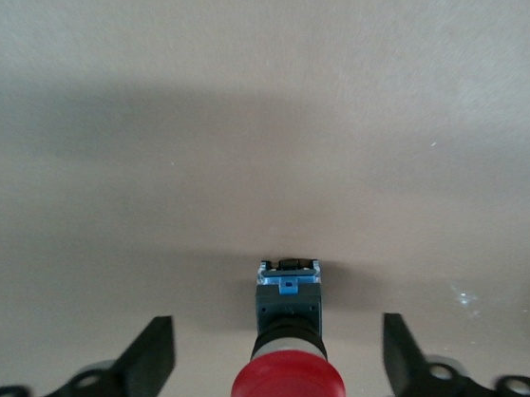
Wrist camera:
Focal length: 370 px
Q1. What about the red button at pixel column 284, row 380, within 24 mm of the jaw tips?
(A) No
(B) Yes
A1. (A)

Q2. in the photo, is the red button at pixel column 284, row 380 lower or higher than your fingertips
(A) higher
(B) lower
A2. (B)

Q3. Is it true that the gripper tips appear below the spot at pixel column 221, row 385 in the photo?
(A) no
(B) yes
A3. (A)

